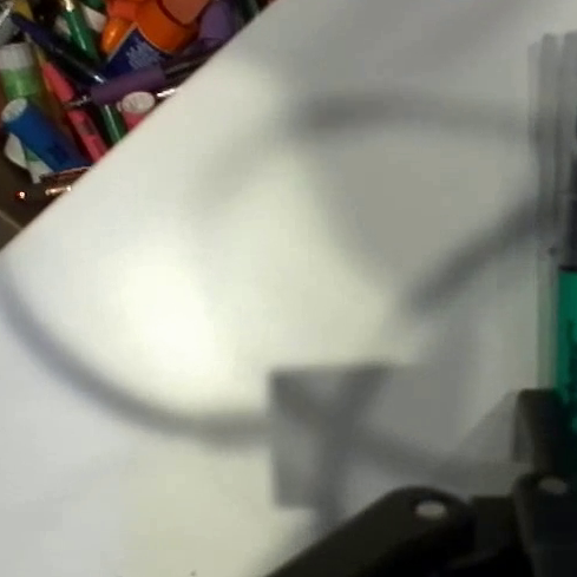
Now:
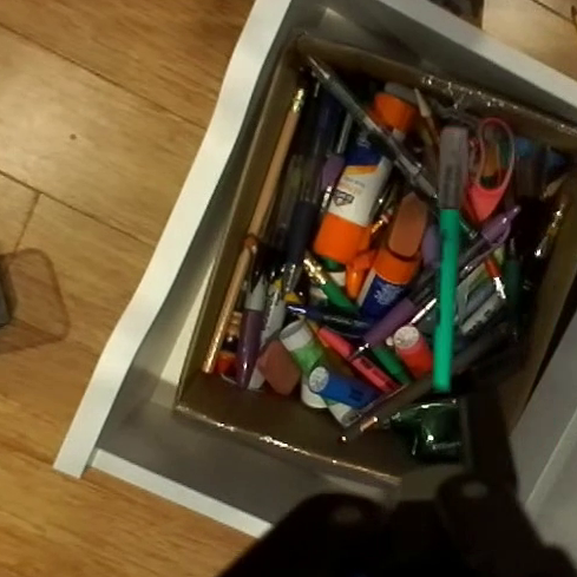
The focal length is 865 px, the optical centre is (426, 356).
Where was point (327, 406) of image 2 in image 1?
[27, 163]
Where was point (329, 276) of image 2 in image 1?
[81, 8]
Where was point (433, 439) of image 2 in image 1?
hidden
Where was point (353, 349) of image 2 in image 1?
[74, 98]
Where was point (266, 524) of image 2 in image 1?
out of view
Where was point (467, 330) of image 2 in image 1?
hidden
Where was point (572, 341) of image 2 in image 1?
hidden
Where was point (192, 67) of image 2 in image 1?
out of view
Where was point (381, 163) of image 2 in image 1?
out of view
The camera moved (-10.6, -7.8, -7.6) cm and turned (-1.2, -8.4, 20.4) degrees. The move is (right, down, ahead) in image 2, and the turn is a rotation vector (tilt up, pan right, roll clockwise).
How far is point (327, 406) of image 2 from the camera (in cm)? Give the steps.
In image 1: (27, 163)
Lens distortion: small
Without the rotation = (27, 163) rotated by (1.2, 8.4, -20.4) degrees = (127, 278)
Disparity in x = 127 - 327 = -200 px
Pixels from centre = 127 - 426 = -299 px
Depth = (focal length * move right - pixels from centre * move ahead) / disparity = (865 * (-10.6) - (-299) * (-7.6)) / (-200) = (-9169 - 2272.4) / (-200) = -11441.4 / (-200) = 57.2 cm
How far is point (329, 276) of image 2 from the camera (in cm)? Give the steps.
In image 1: (81, 8)
Lens distortion: small
Without the rotation = (81, 8) rotated by (1.2, 8.4, -20.4) degrees = (121, 121)
Disparity in x = 121 - 329 = -208 px
Pixels from centre = 121 - 426 = -305 px
Depth = (focal length * move right - pixels from centre * move ahead) / disparity = (865 * (-10.6) - (-305) * (-7.6)) / (-208) = (-9169 - 2318) / (-208) = -11487 / (-208) = 55.2 cm
